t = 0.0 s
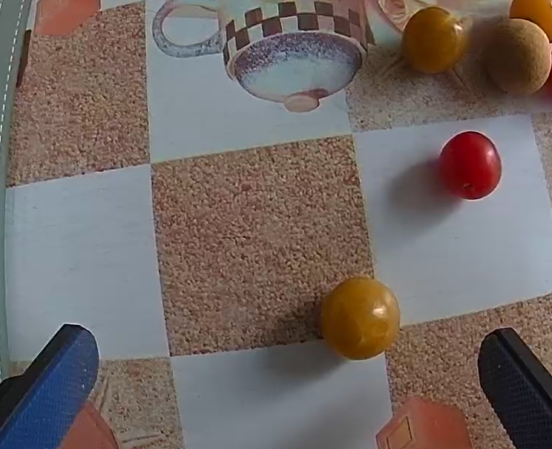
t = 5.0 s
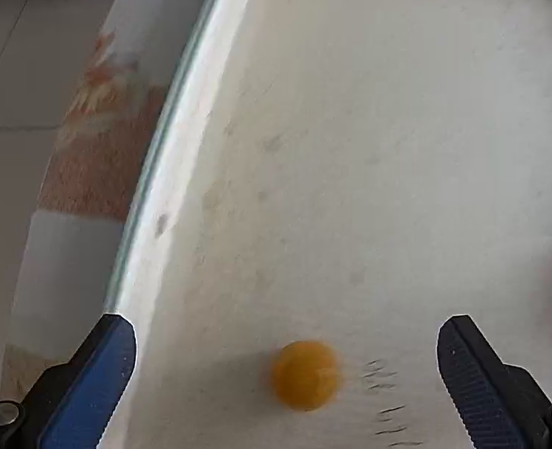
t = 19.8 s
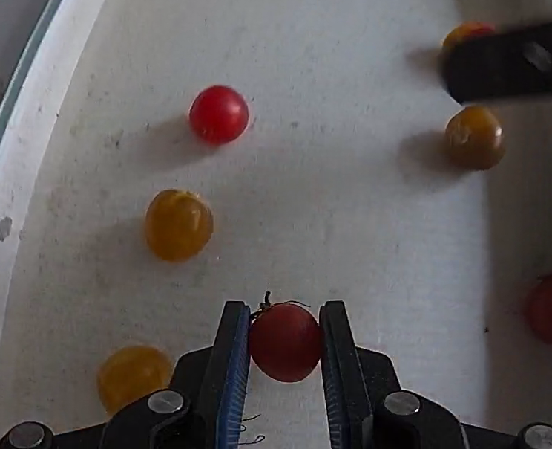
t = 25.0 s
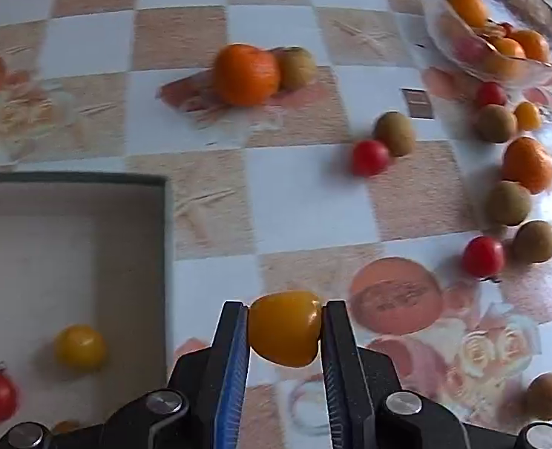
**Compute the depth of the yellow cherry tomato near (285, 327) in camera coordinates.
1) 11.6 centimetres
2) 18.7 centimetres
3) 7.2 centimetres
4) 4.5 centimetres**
1

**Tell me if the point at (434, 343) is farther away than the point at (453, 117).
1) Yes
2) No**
2

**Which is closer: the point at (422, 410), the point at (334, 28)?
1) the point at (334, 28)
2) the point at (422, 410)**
2

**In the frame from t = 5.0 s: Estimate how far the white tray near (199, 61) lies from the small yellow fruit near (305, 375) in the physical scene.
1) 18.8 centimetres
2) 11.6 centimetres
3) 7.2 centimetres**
2

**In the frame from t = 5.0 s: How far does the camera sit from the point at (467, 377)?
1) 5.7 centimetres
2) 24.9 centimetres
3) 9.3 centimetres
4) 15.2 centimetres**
3

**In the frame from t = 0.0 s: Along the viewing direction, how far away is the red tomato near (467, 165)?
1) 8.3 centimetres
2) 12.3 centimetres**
2

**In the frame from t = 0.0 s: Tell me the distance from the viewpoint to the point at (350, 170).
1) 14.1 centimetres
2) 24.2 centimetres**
1

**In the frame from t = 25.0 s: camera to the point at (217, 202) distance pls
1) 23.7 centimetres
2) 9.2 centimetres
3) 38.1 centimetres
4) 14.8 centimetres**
1

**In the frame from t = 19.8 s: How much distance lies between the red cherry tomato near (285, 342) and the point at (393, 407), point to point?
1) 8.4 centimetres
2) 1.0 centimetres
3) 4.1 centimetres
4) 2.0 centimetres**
3

